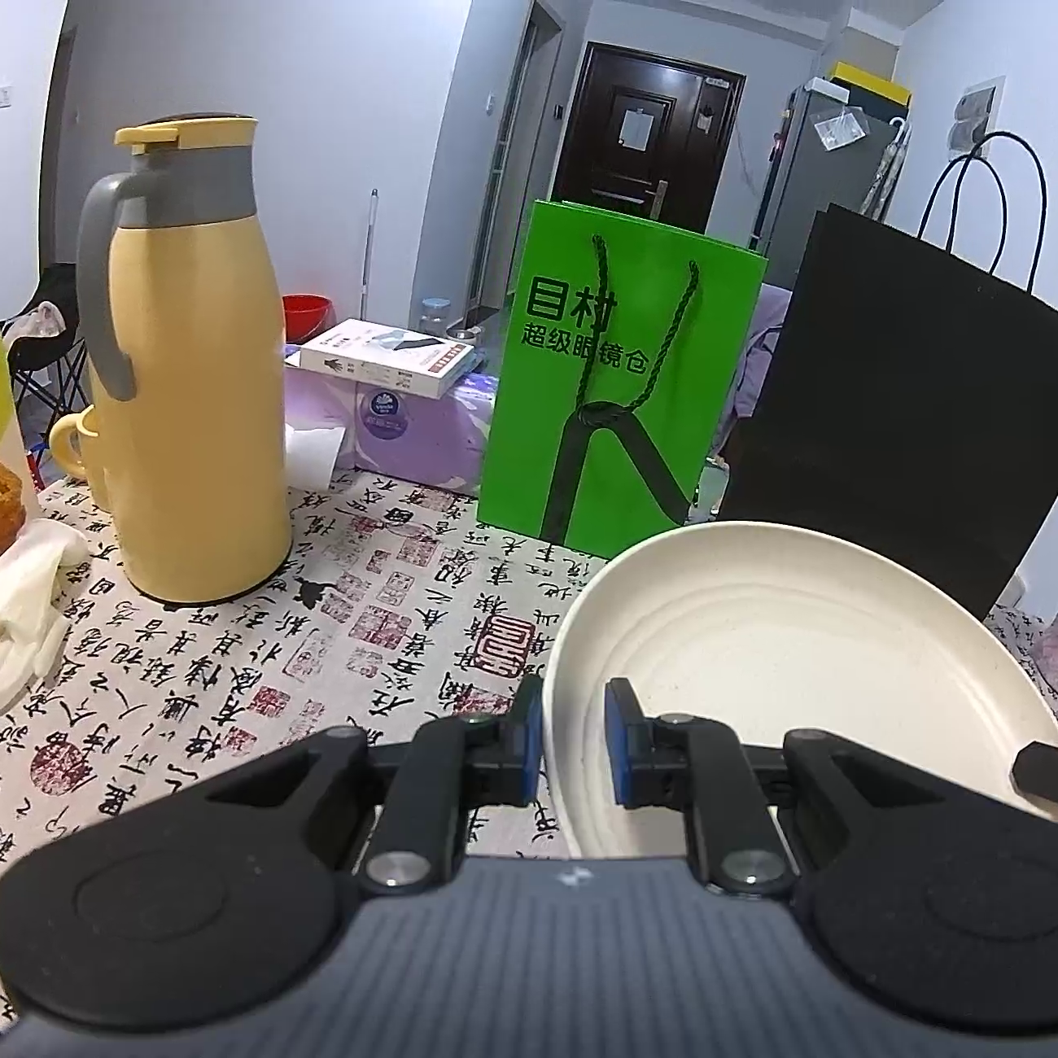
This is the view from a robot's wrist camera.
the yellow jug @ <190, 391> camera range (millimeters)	297
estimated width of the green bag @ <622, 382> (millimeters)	176
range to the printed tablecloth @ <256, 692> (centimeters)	33.5
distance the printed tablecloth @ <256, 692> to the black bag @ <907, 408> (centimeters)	49.7
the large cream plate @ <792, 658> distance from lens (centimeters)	21.0
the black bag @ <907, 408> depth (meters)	0.405
